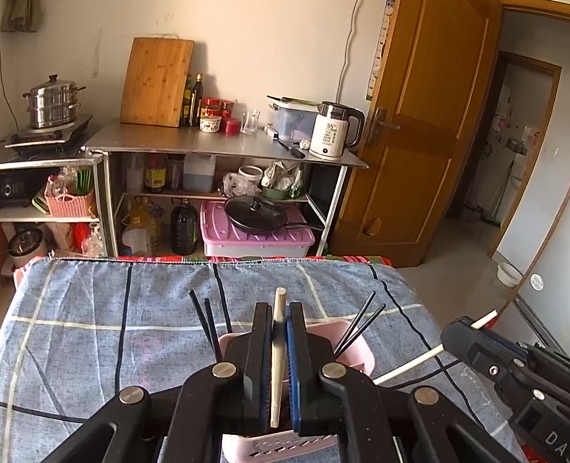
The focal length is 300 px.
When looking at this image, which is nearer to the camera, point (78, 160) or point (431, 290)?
point (78, 160)

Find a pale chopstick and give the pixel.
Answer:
(279, 361)

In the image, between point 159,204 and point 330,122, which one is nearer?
point 330,122

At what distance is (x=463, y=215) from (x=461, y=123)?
6.447 feet

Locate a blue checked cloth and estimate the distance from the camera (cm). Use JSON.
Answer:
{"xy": [90, 331], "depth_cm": 35.9}

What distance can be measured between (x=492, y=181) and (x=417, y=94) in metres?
2.642

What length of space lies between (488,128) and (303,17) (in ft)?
8.348

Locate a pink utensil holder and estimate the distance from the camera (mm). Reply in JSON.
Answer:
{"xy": [362, 351], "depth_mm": 288}

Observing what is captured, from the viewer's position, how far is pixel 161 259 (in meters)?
0.539

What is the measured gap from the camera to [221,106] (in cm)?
137.8

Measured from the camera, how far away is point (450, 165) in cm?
160.7

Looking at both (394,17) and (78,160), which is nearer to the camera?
(78,160)

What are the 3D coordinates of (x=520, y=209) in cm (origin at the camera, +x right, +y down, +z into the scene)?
(219.1, -20.8, 214.4)

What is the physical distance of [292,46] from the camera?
52.96 inches

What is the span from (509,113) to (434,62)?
97.68 inches

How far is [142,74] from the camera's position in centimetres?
117.1

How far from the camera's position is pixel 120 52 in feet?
3.644

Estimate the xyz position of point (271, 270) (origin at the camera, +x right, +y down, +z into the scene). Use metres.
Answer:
(-0.025, 0.075, 0.572)

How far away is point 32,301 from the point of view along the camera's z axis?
0.359 meters

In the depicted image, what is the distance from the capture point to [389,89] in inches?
48.90
